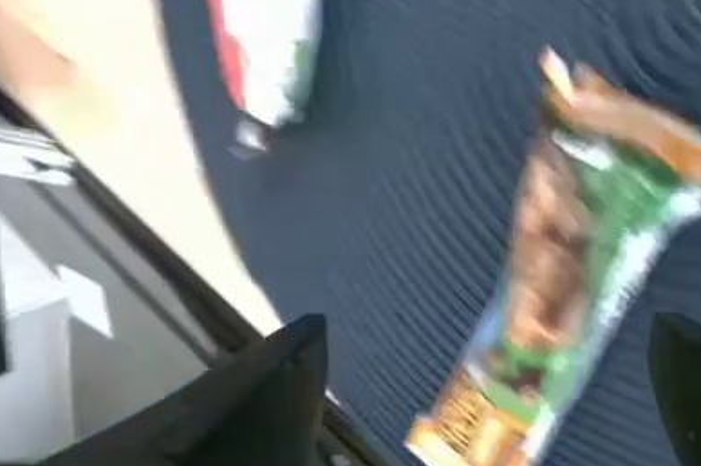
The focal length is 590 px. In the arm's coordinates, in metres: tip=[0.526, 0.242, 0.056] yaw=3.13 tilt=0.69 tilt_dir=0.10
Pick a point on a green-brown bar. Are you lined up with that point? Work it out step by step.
Green-brown bar: at (570, 297)
Spot straight below the gripper: (585, 258)
Error right in the image ≈ -0.002 m
Error up in the image ≈ -0.011 m
Image right, in the arm's axes = (cos(yaw), sin(yaw)) = (cos(3.13), sin(3.13)) = (-1.000, 0.012)
Image up, in the arm's axes = (-sin(yaw), cos(yaw)) = (-0.012, -1.000)
Move = error right × image right + error up × image up = -0.002 × (-1.000, 0.012) + (-0.011) × (-0.012, -1.000) = (0.002, 0.011) m
New position = tip + move = (0.526, 0.242) + (0.002, 0.011) = (0.528, 0.253) m
Distance to move = √(0.002² + 0.011²) = 0.011 m
Lined up (within 0.02 m)? 0.011 < 0.02, so yes
